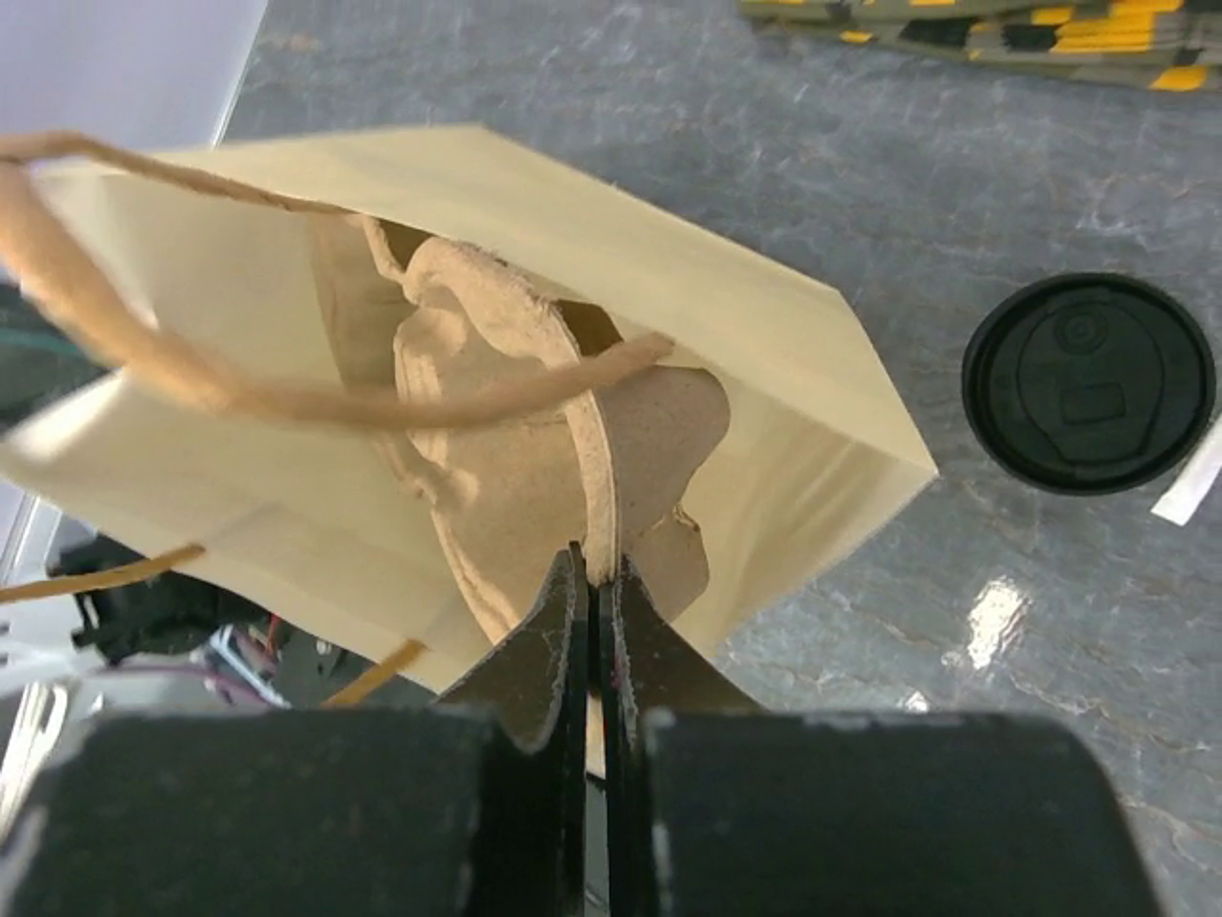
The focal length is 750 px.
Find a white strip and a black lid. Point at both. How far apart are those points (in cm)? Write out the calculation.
White strip: at (1198, 476), depth ~ 35.7 cm
Black lid: at (1089, 371), depth ~ 28.6 cm
Gap across the image ~ 10.8 cm
Depth gap = 35.7 - 28.6 = 7.1 cm
Straight-line distance = sqrt(gap across the image**2 + depth gap**2) = sqrt(10.8**2 + 7.1**2) = 12.9 cm
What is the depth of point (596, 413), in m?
0.12
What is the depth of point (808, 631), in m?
0.43
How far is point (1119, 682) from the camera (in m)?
0.37
